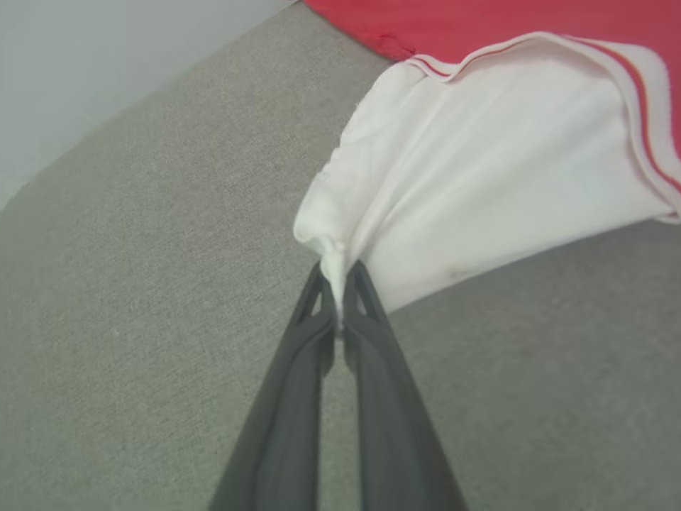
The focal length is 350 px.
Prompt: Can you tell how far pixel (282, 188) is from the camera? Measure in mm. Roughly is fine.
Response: 221 millimeters.

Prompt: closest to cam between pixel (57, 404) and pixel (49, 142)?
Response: Pixel (57, 404).

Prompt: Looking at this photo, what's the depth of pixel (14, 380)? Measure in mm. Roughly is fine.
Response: 241 millimeters.

